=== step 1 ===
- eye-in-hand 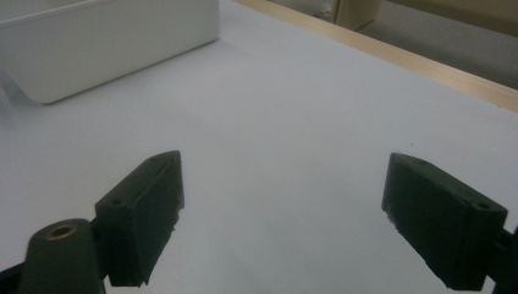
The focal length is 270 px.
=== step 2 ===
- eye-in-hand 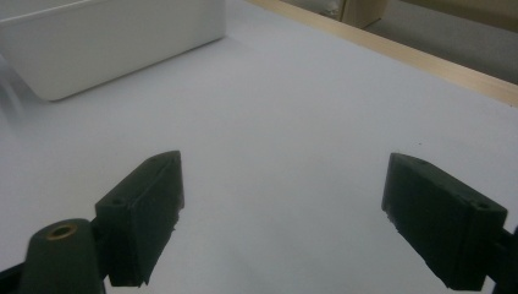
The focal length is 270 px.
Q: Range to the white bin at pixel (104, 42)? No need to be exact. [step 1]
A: 30 cm.
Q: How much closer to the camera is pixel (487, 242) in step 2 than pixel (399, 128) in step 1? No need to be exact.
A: 20 cm.
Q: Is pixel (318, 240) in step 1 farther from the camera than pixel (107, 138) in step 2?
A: No.
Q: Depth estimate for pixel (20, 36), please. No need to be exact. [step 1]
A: 25 cm.
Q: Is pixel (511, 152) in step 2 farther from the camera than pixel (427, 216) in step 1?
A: Yes.
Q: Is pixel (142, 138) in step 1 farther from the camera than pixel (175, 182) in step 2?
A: Yes.
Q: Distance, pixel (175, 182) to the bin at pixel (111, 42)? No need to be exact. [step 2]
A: 29 cm.
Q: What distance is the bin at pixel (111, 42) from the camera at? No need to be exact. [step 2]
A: 31 cm.
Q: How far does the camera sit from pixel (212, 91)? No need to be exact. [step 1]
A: 32 cm.
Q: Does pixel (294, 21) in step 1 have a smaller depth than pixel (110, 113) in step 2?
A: No.
